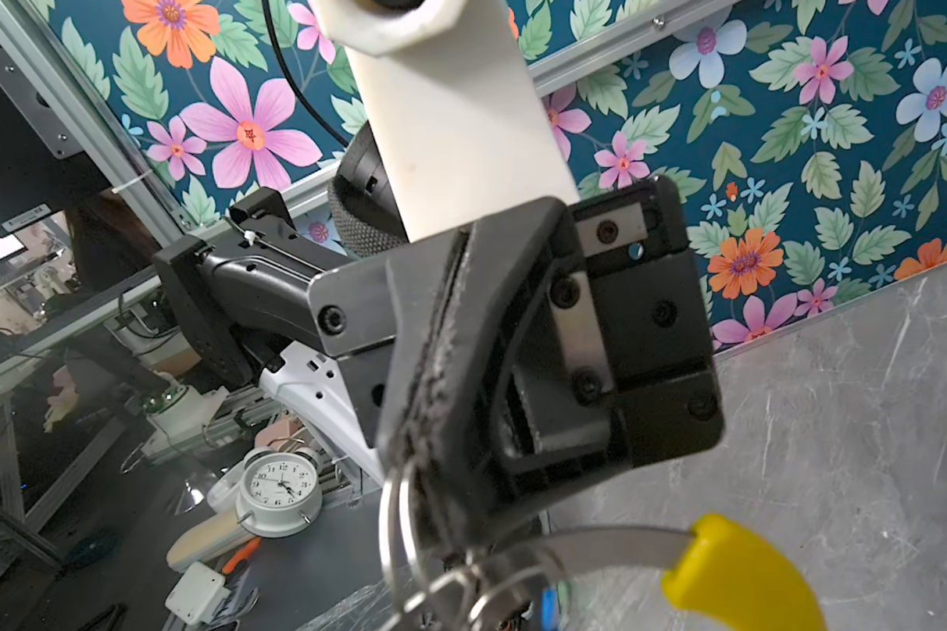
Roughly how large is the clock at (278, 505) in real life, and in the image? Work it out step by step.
Real size ≈ 11.6 cm
Opposite edges: (278, 452), (278, 536)
Apparent size = 536 − 452 = 84 px
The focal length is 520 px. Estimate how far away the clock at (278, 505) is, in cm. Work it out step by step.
Depth = focal length × real size ÷ apparent size = 520 × 11.6 ÷ 84 = 71.8 cm
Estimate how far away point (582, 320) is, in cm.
12.9
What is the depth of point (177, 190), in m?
0.62
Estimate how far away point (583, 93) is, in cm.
60.8
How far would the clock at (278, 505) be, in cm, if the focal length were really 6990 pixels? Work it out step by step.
Depth = focal length × real size ÷ apparent size = 6990 × 11.6 ÷ 84 = 965.3 cm
